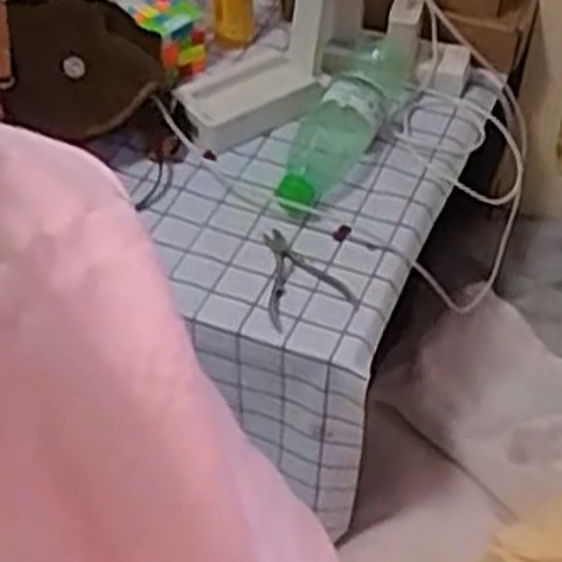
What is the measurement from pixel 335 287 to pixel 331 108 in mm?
198

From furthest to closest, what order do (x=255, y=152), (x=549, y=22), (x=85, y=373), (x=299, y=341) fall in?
(x=549, y=22)
(x=255, y=152)
(x=299, y=341)
(x=85, y=373)

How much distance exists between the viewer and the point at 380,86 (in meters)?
0.97

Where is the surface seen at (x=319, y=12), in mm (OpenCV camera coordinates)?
(36, -249, 986)

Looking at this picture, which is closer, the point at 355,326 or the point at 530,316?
the point at 355,326

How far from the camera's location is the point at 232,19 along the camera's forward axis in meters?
1.07

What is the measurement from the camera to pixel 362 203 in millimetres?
943

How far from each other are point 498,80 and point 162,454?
88.5 cm

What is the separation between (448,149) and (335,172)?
11.3 centimetres

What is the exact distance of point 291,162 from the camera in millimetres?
946

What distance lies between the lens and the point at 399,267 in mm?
892

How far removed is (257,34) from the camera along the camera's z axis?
1128 mm

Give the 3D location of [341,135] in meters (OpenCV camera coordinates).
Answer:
(0.057, -0.135, 0.985)

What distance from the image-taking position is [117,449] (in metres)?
0.24

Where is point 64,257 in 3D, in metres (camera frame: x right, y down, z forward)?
(-0.048, -0.005, 0.241)

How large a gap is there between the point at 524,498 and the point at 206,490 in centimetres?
79.8

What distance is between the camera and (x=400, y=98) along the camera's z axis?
1.04 metres

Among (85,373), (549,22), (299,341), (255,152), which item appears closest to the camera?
(85,373)

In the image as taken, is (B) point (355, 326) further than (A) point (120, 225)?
Yes

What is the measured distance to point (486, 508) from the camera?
997mm

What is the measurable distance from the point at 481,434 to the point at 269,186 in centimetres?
32.3

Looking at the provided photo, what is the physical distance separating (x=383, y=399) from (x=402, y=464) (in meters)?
0.07

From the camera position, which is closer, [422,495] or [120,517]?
[120,517]
